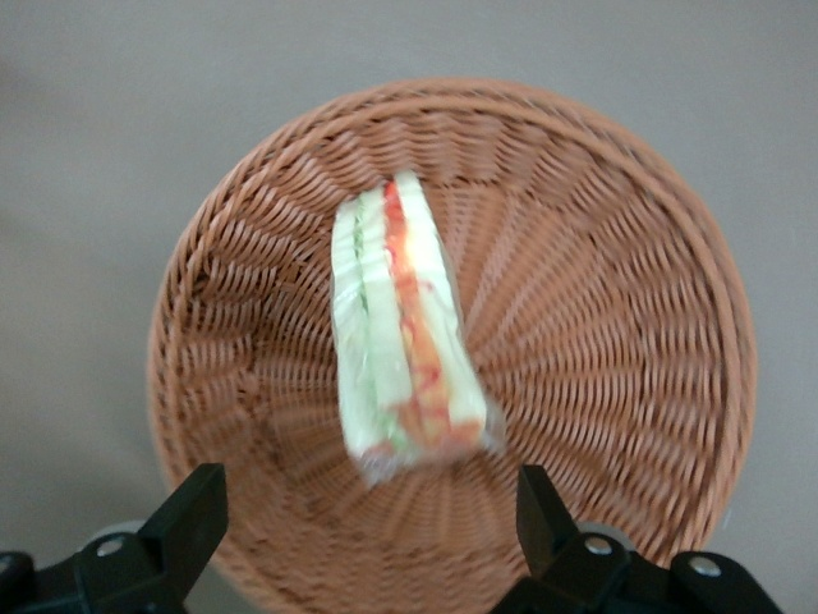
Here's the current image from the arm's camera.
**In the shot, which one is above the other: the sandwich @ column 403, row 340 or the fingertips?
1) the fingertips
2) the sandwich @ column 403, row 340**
2

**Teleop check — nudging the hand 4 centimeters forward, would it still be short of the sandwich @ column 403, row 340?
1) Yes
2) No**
2

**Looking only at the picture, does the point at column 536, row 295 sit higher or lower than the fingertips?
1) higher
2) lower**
1

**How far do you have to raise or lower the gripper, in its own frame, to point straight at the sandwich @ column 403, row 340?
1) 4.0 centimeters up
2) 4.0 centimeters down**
1

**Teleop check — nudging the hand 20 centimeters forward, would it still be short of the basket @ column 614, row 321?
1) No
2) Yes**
1

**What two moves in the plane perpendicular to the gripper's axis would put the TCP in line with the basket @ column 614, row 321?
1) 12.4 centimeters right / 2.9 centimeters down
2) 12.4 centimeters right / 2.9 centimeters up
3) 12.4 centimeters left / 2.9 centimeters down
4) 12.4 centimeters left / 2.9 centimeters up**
2

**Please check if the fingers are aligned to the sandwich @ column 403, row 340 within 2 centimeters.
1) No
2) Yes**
1

